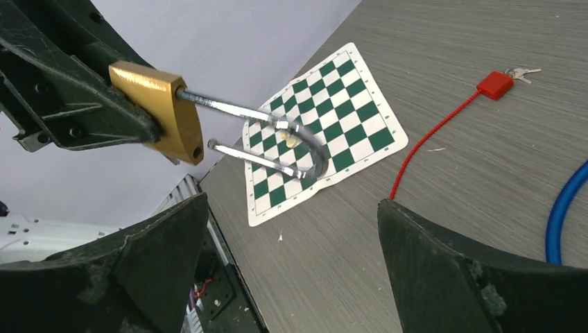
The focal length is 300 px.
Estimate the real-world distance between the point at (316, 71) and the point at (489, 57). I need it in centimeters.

35.3 centimeters

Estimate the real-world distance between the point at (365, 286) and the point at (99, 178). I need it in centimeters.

65.5 centimeters

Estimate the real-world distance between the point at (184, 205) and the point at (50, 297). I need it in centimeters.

6.7 centimeters

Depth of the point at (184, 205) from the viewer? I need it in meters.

0.121 meters

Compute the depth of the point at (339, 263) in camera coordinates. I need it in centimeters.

44.4 centimeters

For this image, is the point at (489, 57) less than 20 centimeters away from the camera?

no

